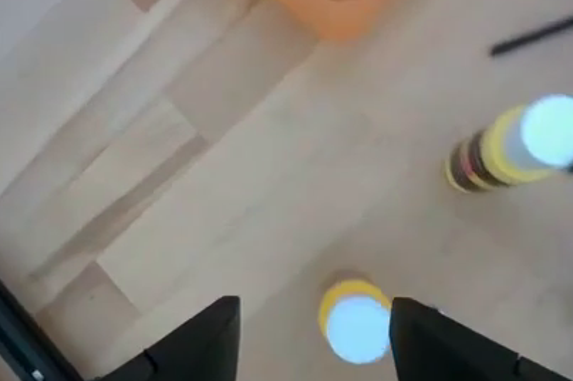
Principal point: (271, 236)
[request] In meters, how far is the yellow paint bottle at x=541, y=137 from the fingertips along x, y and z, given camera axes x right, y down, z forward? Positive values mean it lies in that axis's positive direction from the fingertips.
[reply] (0.093, -0.057, 0.065)
